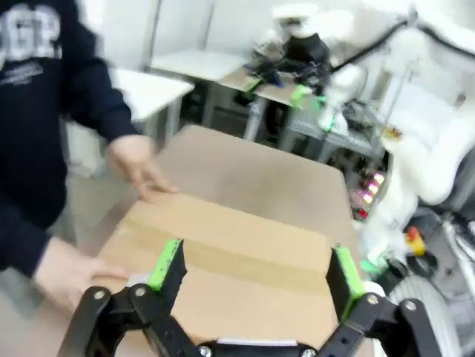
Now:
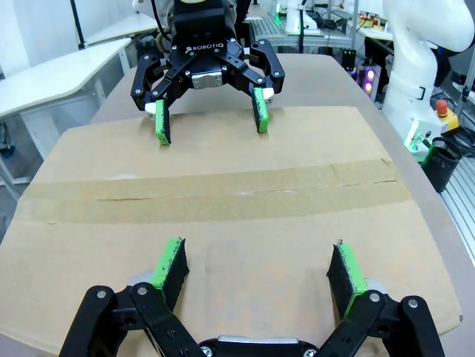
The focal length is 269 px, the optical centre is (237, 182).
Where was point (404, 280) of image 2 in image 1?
[308, 325]
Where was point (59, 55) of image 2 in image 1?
[122, 66]
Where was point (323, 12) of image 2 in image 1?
[358, 112]
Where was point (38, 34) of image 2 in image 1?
[113, 40]
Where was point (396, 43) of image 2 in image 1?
[389, 181]
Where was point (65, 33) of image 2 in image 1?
[134, 48]
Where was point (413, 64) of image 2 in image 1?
[395, 201]
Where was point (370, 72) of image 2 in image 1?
[380, 176]
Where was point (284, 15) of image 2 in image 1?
[324, 106]
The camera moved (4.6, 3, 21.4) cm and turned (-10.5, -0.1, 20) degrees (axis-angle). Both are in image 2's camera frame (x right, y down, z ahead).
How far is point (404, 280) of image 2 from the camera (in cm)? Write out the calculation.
Match in image 1: (308, 325)
Lens distortion: too large to triangulate
Depth ≈ 13.2 cm
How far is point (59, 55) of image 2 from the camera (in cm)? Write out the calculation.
Match in image 1: (122, 66)
Lens distortion: too large to triangulate
Depth ≈ 134.1 cm
